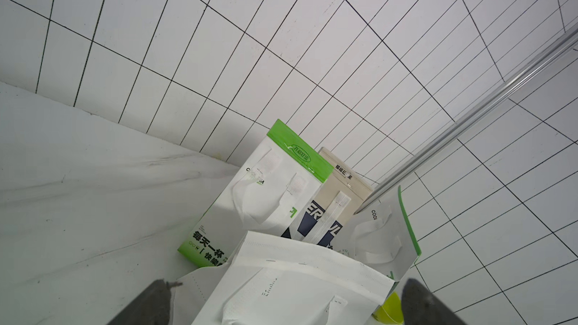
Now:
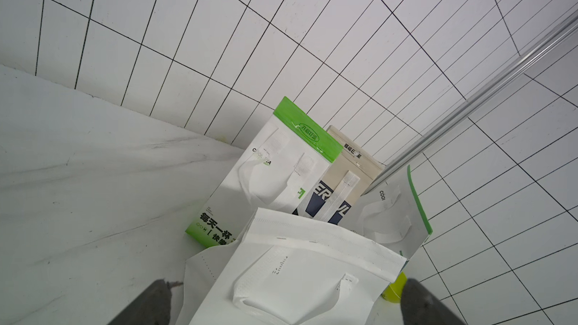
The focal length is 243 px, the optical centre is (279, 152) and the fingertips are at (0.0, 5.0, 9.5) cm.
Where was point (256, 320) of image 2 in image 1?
out of view
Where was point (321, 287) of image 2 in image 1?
[310, 310]
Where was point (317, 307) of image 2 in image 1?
out of view
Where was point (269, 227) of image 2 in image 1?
[259, 249]
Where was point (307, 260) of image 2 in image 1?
[296, 282]
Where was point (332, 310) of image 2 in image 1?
out of view
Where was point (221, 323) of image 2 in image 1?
out of view
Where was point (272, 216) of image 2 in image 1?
[262, 239]
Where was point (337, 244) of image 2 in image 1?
[327, 266]
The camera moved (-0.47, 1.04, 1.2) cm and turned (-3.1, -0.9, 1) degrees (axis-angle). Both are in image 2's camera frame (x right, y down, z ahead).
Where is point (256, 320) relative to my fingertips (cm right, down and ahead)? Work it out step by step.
Match in image 1: out of view, so can't triangulate
Depth by eye ≈ 27.5 cm
Right of the camera ≈ -2.6 cm
Down from the camera ≈ 17.8 cm
Offset = (right, down, depth) - fingertips = (-2.6, 17.8, 27.5) - (0.0, 5.0, 9.5) = (-2.6, 12.8, 18.0) cm
Would the fingertips close on that exact spot? no
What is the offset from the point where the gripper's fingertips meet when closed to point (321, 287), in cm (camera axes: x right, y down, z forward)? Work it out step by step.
Match in image 1: (310, 310)
Lens distortion: small
Without the rotation = (310, 310) rotated by (3.1, 0.9, -1) degrees = (315, 292)
Shift in x = 315 - 321 = -6 px, too small to triangulate
Depth by eye ≈ 29.2 cm
Right of the camera ≈ 5.0 cm
Down from the camera ≈ 15.2 cm
Offset = (right, down, depth) - fingertips = (5.0, 15.2, 29.2) - (0.0, 5.0, 9.5) = (5.0, 10.2, 19.7) cm
Would the fingertips close on that exact spot? no
